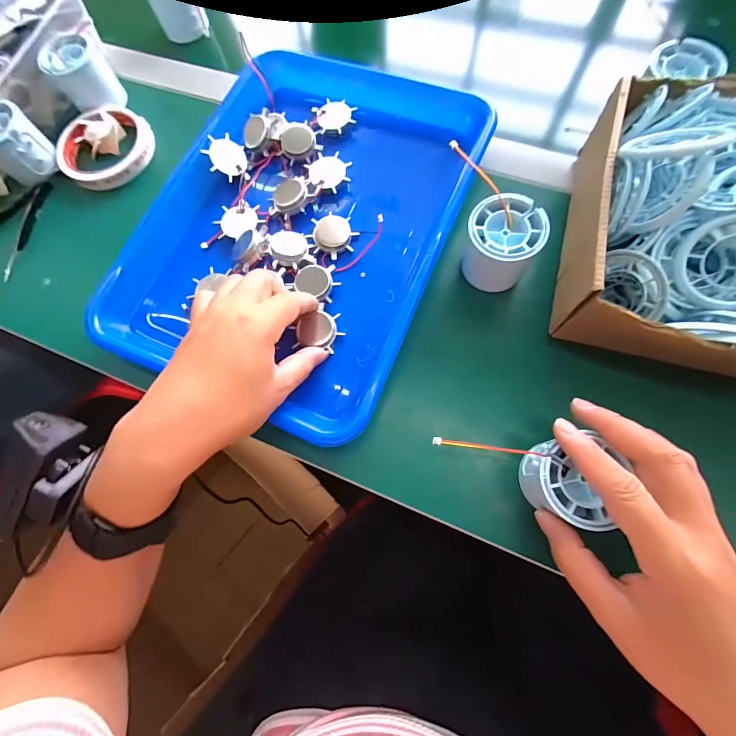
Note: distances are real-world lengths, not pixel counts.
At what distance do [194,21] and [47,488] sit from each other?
496 millimetres

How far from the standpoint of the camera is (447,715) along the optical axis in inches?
13.35

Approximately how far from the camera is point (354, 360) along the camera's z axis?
298 millimetres

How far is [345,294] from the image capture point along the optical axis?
314 millimetres

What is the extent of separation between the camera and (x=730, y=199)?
8.78 inches

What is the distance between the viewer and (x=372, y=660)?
1.242ft

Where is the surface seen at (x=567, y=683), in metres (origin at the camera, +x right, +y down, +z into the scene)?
(0.166, 0.262, 0.309)

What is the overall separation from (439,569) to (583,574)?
215 millimetres

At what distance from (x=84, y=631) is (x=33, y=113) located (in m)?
0.472

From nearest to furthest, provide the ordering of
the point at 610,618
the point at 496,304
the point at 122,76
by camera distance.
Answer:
1. the point at 610,618
2. the point at 496,304
3. the point at 122,76

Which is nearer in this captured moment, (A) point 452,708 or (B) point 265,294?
(B) point 265,294

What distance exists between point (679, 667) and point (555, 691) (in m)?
0.184

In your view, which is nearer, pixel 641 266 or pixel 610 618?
pixel 610 618

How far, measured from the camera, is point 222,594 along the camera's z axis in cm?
92.6

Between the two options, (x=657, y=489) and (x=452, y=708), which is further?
(x=452, y=708)

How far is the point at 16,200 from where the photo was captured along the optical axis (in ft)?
1.227

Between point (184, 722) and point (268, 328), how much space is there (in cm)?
61.1

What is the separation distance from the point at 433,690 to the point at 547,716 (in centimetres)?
9.8

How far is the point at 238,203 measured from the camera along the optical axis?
339 mm

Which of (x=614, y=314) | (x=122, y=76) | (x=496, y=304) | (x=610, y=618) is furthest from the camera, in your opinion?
(x=122, y=76)

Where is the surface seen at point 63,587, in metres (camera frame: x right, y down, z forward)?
(-0.198, 0.142, 0.242)

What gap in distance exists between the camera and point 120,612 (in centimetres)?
26.9

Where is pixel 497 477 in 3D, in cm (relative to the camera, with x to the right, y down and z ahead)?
(9.7, 8.2, 28.0)
